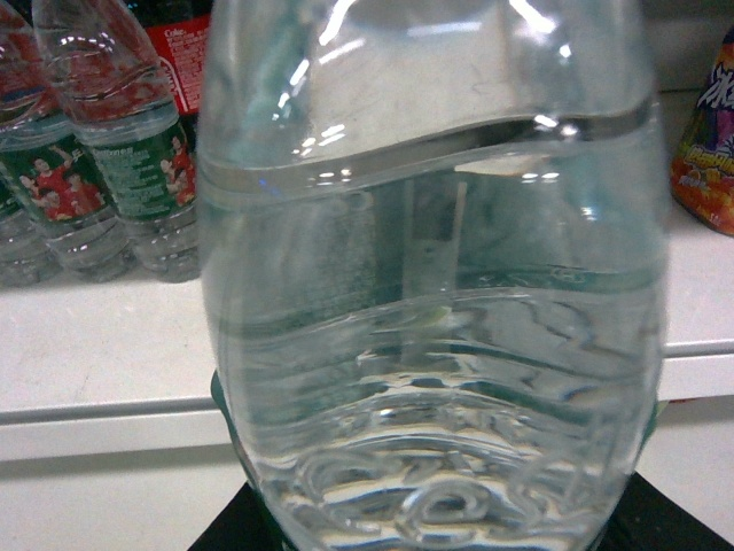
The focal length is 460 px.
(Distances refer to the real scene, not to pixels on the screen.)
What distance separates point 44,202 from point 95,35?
0.383 ft

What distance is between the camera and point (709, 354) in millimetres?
280

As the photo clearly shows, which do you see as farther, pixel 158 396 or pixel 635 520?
pixel 158 396

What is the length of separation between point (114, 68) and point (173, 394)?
0.632ft

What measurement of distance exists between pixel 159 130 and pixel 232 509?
0.867 ft

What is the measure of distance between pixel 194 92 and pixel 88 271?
15.8 cm

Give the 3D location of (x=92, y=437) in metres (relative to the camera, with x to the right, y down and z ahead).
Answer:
(-0.174, 0.095, 0.283)

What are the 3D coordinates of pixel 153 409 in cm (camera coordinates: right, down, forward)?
(-13.7, 7.7, 28.3)

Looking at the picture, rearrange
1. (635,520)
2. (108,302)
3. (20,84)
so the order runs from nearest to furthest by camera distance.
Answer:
(635,520)
(20,84)
(108,302)

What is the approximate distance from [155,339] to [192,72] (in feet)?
0.60

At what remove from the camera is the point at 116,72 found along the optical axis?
259 mm

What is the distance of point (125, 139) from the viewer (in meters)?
0.28

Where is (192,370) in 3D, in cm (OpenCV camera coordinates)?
(-11.8, 5.6, 29.6)

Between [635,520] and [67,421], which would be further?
[67,421]

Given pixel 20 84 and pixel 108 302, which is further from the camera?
pixel 108 302

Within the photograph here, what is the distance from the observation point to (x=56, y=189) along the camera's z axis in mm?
298

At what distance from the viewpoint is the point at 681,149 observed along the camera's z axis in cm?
35.3

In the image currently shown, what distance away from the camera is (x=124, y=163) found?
281 mm

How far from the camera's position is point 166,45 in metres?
0.30

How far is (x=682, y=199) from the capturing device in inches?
14.39

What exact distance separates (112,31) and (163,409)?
219 mm

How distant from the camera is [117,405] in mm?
282

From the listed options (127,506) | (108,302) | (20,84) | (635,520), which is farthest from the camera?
(127,506)
